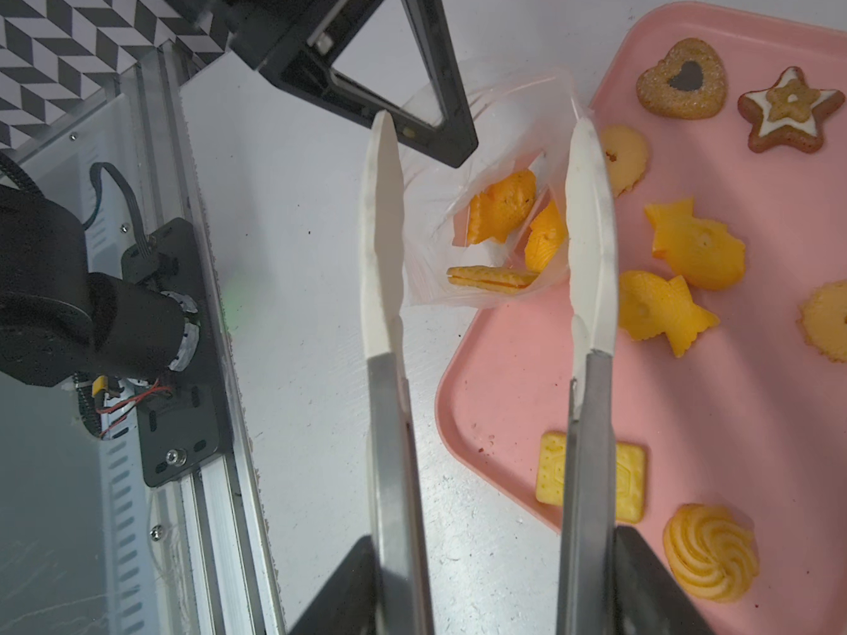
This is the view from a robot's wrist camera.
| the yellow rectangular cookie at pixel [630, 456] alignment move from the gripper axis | Right by 8 centimetres, down by 7 centimetres. |
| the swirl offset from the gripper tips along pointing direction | 7 centimetres. |
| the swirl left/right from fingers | Right by 11 centimetres. |
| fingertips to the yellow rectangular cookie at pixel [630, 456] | 15 centimetres. |
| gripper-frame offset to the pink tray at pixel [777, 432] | Right by 15 centimetres, down by 5 centimetres, forward by 10 centimetres. |
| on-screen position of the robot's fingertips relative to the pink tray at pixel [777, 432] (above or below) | Below. |
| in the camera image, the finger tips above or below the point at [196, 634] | Above. |
